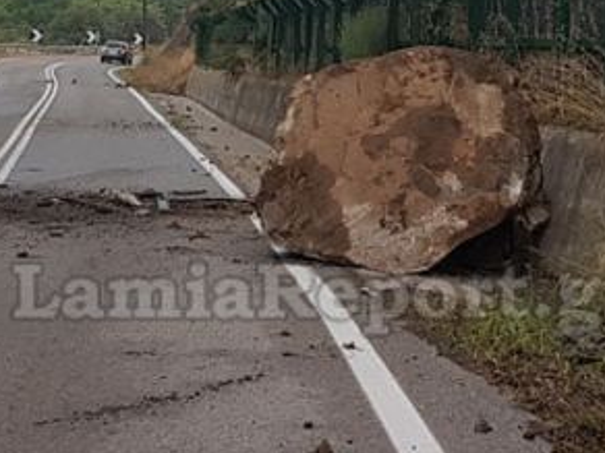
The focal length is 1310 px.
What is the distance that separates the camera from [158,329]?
7682 millimetres

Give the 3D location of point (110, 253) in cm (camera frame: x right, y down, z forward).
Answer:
(-151, 21, 1035)

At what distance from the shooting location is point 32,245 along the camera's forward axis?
35.5 ft

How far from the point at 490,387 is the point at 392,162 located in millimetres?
3587

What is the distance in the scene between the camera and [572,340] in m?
6.87

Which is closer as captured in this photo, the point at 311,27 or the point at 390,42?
the point at 390,42

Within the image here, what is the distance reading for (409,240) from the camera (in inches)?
365

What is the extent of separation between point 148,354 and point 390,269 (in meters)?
2.67

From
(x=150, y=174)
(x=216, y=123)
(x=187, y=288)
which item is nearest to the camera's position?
(x=187, y=288)

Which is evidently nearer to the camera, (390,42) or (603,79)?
(603,79)

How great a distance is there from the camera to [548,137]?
32.8 ft

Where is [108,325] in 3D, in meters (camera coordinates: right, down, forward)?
(-1.14, 0.59, 7.79)

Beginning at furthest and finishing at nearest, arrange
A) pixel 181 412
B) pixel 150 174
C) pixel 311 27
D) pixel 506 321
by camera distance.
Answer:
pixel 311 27
pixel 150 174
pixel 506 321
pixel 181 412

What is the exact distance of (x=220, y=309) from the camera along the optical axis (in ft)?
27.0

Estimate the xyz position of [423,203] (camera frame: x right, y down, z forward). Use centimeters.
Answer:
(86, -16, 933)

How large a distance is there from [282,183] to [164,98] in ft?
92.6

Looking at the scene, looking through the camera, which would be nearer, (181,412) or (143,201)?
(181,412)

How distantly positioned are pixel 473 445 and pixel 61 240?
20.9 feet

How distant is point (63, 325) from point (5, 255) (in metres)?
2.73

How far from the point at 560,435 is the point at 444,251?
3770 millimetres

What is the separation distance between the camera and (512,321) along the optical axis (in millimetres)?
7298

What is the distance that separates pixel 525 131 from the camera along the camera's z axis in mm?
9353

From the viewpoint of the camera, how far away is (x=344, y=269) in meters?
9.53
